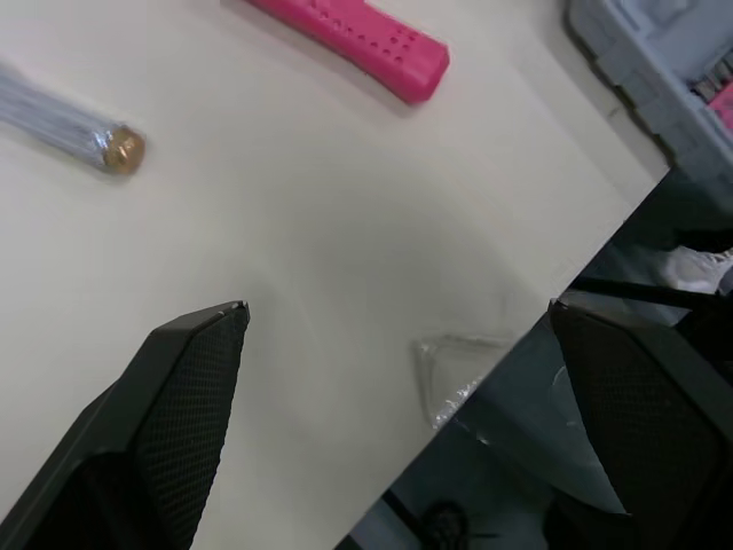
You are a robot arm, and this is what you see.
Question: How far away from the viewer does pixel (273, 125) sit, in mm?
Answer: 150 mm

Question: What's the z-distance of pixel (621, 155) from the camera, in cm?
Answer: 18.1 cm

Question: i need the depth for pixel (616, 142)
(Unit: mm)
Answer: 182 mm

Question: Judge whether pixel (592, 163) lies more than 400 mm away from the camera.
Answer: No

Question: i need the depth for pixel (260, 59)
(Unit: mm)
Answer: 153 mm

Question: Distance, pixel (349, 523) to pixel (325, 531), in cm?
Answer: 0.8 cm

